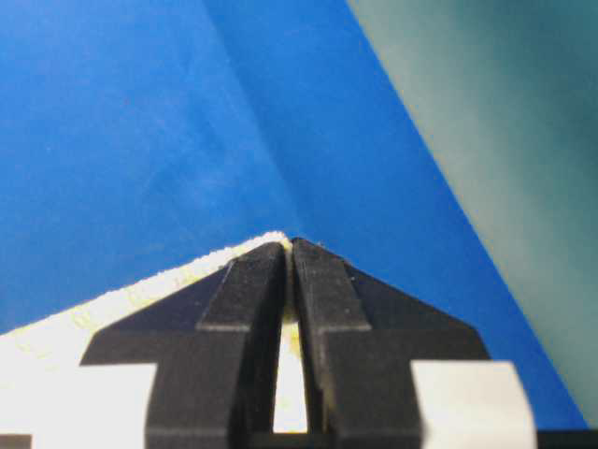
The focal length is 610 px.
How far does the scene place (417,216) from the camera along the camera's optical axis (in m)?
0.294

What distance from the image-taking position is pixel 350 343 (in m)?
0.083

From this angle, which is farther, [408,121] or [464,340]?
[408,121]

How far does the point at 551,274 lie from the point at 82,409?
26.5 cm

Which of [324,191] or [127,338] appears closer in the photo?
[127,338]

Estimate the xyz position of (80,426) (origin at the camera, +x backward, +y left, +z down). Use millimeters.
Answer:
(-67, 24, 21)

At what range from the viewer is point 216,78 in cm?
31.3

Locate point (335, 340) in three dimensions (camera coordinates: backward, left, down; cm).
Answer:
(-8.4, -0.6, 1.5)

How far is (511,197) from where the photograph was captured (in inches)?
11.91

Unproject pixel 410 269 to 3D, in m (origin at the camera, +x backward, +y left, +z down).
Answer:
(-0.283, -0.054, 0.017)

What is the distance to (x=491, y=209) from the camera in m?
0.299

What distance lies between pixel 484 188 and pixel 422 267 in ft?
0.181

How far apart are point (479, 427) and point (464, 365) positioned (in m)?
0.010

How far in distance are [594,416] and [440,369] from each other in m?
0.230

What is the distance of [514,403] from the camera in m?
0.072

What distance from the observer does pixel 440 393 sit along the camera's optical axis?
74mm

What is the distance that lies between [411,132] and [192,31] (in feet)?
0.419

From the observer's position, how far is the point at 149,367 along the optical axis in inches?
2.98

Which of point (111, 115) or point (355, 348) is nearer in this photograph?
point (355, 348)

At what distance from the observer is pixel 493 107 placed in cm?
32.1

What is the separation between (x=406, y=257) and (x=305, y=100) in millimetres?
97
